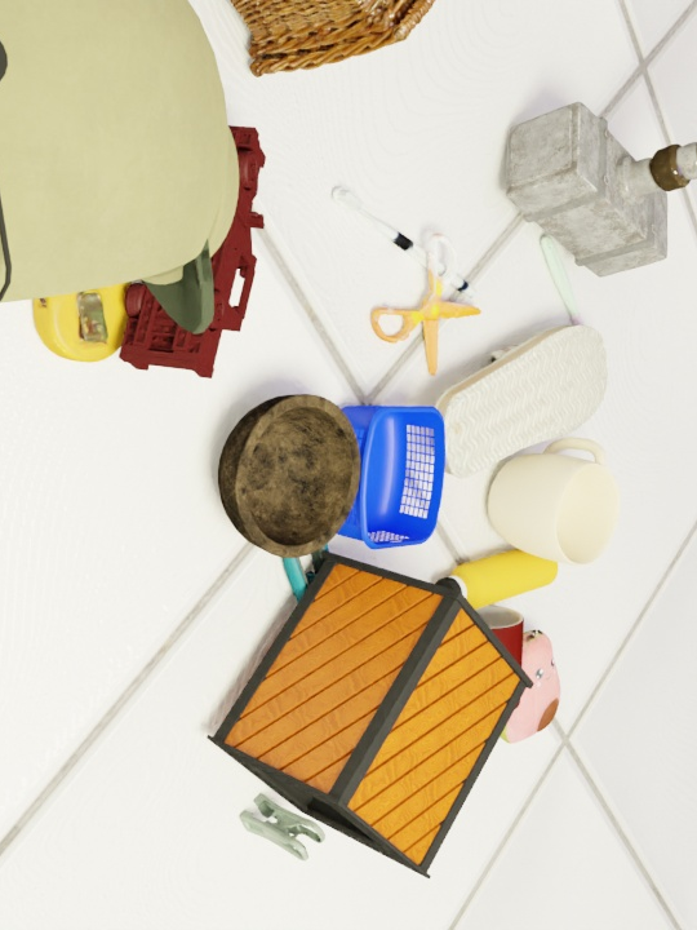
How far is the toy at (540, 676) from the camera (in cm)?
116.2
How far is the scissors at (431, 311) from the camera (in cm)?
100.3
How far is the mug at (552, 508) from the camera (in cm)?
110.3
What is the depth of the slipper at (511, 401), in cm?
108.7
